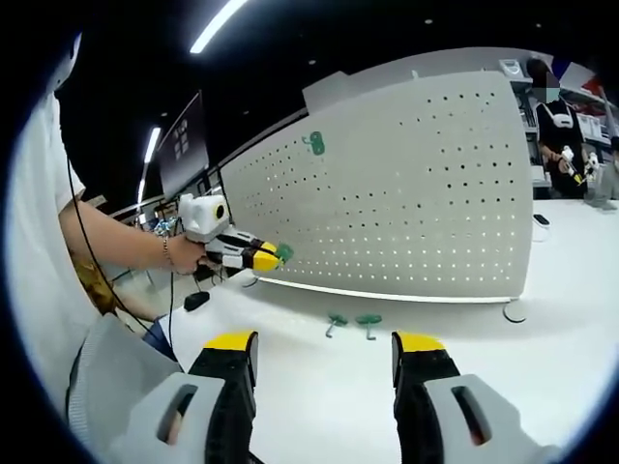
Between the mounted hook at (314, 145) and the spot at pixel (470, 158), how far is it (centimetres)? 26.5 centimetres
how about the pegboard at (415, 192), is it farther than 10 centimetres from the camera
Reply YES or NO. YES
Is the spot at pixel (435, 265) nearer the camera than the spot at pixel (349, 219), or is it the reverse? the spot at pixel (435, 265)
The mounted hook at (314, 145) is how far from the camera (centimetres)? 34.9 centimetres
